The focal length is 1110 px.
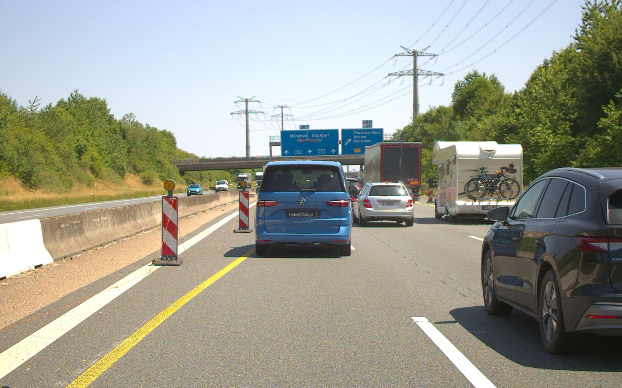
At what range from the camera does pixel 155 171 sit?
1920cm

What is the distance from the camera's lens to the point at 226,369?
344 inches

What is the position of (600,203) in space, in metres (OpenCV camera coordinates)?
(2.38, 0.11, 9.06)

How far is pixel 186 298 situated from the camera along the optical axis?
13.8 metres

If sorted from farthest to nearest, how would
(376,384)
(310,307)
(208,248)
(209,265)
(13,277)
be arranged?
(208,248), (209,265), (13,277), (310,307), (376,384)

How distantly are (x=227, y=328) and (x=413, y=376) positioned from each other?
3.21 m

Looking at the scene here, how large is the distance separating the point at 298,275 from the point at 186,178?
10.9 ft

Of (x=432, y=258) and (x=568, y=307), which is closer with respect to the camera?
(x=568, y=307)

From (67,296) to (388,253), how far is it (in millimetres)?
9243

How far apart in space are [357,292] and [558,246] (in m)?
5.25

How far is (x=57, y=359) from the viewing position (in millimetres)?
9162

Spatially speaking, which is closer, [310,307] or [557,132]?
[310,307]

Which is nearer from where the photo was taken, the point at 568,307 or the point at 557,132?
the point at 568,307

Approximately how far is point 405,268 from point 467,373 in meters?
10.0

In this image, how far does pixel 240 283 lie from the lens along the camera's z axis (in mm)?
15954

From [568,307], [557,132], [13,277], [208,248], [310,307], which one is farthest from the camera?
[557,132]

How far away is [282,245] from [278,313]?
8.80 meters

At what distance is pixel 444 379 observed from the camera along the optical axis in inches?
332

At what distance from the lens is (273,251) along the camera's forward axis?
2150 cm

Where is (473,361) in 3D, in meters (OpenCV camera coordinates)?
(1.35, 1.41, 9.12)

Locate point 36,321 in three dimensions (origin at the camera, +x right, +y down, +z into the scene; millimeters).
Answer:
(-2849, 1365, 11613)

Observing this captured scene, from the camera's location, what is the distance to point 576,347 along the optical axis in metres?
8.86

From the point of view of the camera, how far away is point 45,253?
19118 mm
